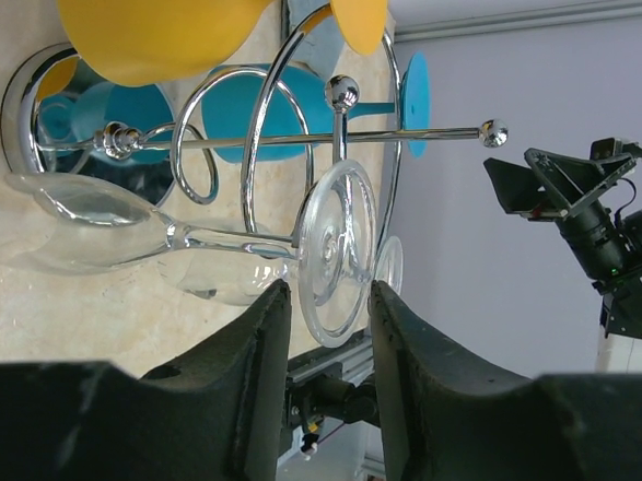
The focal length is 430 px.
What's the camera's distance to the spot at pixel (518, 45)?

90.3 centimeters

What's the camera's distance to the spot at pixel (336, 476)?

87.1 centimeters

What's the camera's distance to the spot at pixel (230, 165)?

49.8 centimeters

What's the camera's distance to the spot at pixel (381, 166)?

96.2 centimeters

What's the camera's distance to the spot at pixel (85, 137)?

32.3 centimeters

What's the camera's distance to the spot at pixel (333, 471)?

85.4 centimeters

